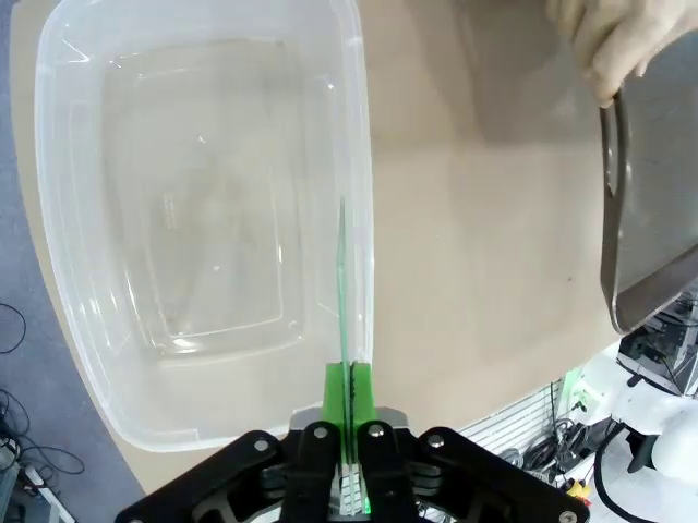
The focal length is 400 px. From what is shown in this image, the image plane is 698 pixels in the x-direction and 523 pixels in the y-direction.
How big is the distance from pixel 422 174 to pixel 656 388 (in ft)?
2.638

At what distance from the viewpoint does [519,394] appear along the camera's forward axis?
1.823ft

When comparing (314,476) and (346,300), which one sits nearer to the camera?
(314,476)

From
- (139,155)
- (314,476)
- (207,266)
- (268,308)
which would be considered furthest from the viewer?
(268,308)

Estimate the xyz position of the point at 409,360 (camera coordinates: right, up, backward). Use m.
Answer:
(0.070, -0.108, -0.443)

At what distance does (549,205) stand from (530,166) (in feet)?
0.212

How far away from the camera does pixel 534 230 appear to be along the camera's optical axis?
0.461 m

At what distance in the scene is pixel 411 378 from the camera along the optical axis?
0.454 m

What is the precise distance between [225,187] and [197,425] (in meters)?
0.242

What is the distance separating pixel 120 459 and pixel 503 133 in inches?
62.12

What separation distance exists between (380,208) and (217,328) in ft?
0.625

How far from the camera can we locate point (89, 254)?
11.12 inches

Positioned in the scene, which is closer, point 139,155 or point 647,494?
point 139,155

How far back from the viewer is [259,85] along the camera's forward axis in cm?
29.8

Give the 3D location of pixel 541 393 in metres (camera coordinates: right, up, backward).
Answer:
(0.449, -0.297, -0.812)

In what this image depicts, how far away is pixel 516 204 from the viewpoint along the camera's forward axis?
0.436 m

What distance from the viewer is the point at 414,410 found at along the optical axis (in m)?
0.474

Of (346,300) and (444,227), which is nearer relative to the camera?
(346,300)

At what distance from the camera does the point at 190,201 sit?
0.306 metres

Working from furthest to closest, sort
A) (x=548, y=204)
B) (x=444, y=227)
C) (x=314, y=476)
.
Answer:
(x=548, y=204) > (x=444, y=227) > (x=314, y=476)

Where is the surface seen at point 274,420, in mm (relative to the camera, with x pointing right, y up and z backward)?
(-81, -165, -399)

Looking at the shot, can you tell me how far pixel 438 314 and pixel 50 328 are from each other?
1195 mm

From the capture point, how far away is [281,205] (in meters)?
0.336
